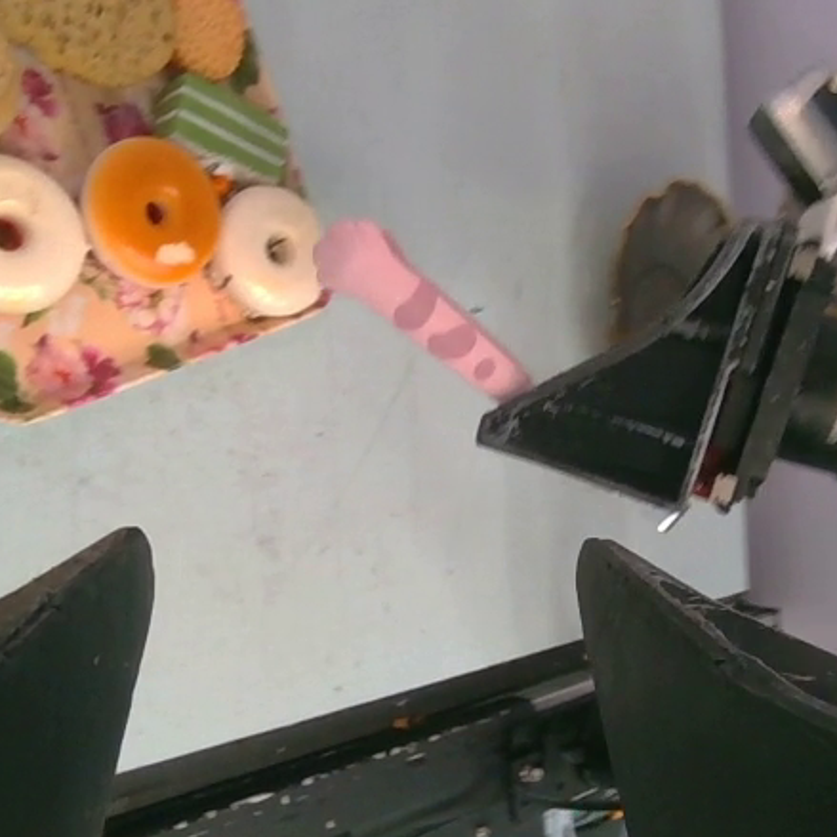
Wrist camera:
[request] Check whether the orange sweet measures more than 33 mm from side to side.
(A) Yes
(B) No
[reply] A
[request] Between the tray at (48, 361) and the orange sweet at (149, 201), how far is it?
(A) 61 mm
(B) 90 mm
(C) 134 mm
[reply] B
[request] Estimate the camera's range to the orange sweet.
(A) 177 mm
(B) 859 mm
(C) 390 mm
[reply] C
